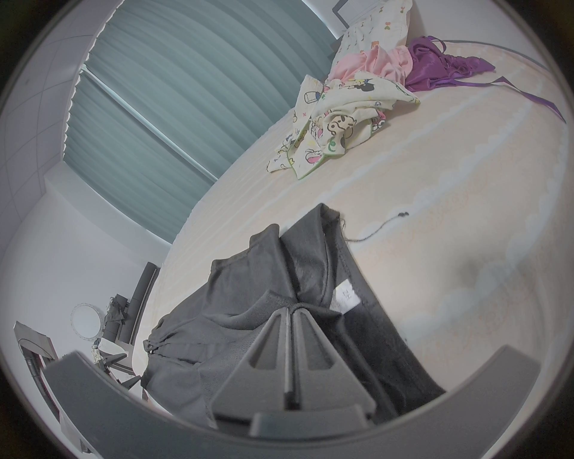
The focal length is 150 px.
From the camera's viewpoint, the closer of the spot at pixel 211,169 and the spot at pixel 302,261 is the spot at pixel 302,261.
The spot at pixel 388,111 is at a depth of 19.6 cm.
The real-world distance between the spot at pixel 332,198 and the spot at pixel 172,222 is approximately 243.0 cm.
